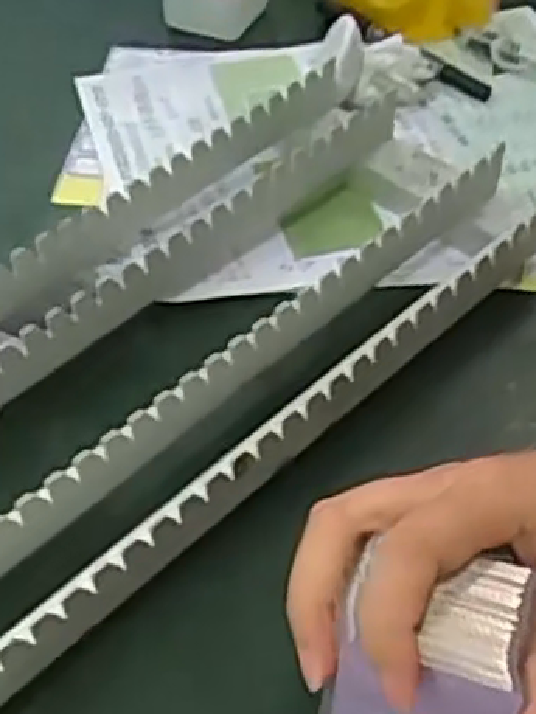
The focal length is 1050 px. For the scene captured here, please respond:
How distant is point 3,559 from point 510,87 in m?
0.42

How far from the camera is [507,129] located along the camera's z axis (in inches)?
23.79

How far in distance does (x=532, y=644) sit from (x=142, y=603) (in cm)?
15.4

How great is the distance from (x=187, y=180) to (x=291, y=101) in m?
0.08

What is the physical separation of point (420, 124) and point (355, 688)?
1.251ft

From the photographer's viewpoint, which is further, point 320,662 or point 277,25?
point 277,25

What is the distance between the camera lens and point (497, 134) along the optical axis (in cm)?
60.4

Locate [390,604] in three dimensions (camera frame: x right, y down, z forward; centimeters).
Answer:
(3.4, 6.9, 28.8)

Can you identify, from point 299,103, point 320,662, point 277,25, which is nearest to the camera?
point 320,662

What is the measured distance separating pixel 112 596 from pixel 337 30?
380mm

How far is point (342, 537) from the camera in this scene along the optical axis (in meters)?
0.32

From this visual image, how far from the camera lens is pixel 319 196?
1.859ft

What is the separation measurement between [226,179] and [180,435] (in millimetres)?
183

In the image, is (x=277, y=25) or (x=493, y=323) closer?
(x=493, y=323)

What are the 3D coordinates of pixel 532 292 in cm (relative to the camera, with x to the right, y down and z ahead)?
(13.0, -3.1, 52.1)

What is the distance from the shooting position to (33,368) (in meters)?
0.45

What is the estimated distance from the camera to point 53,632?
1.164 feet

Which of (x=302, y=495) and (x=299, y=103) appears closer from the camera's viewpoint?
(x=302, y=495)

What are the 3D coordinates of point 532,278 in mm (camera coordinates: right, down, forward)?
(131, -38, 526)

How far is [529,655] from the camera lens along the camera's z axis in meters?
0.30

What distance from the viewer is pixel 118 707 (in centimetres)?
36.4

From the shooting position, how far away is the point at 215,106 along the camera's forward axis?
2.047 ft

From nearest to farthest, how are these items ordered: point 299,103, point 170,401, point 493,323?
point 170,401, point 493,323, point 299,103
